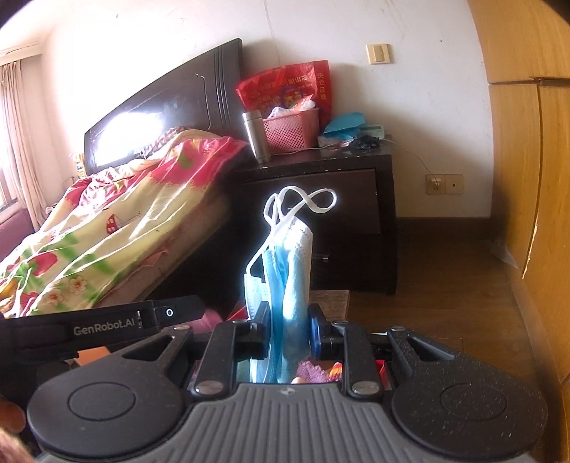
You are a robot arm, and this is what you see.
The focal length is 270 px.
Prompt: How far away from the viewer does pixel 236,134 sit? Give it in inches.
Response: 40.2 in

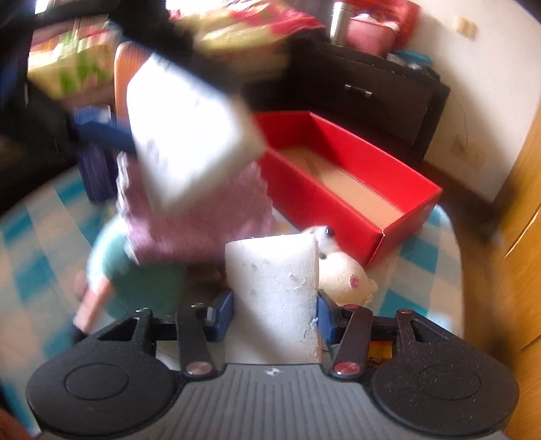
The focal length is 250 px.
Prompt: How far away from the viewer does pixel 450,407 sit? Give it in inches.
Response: 1.4 in

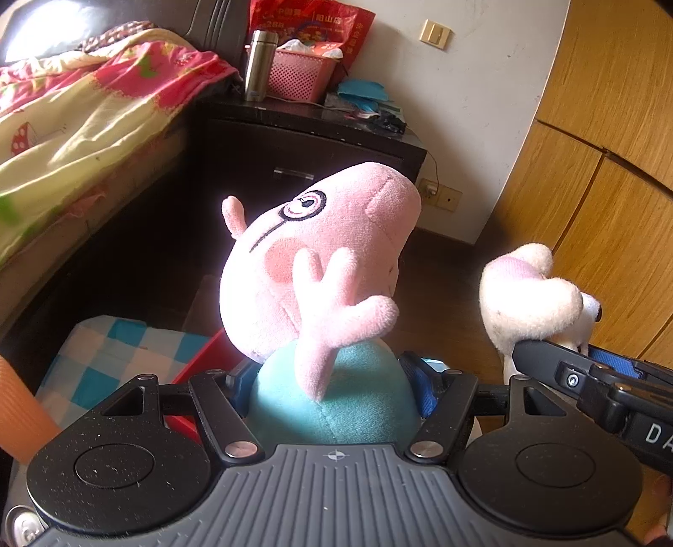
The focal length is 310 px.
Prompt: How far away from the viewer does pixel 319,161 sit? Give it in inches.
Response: 25.7 in

